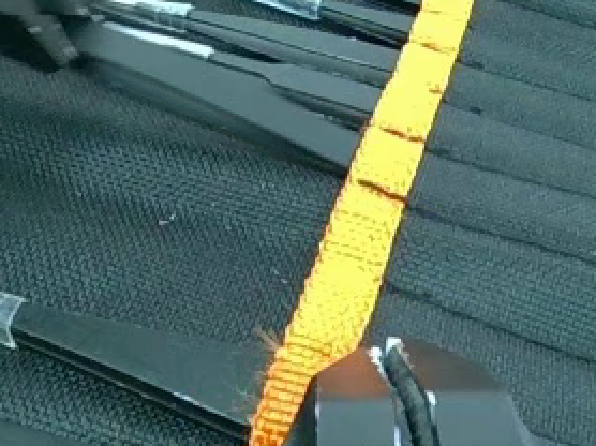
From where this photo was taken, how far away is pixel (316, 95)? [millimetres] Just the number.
157
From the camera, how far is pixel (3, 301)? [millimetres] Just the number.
117
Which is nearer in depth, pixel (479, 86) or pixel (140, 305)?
pixel (140, 305)
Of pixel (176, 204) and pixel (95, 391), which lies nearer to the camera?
pixel (95, 391)
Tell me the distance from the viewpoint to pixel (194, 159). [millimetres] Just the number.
143
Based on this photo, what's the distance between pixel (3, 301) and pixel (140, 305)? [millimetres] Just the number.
19
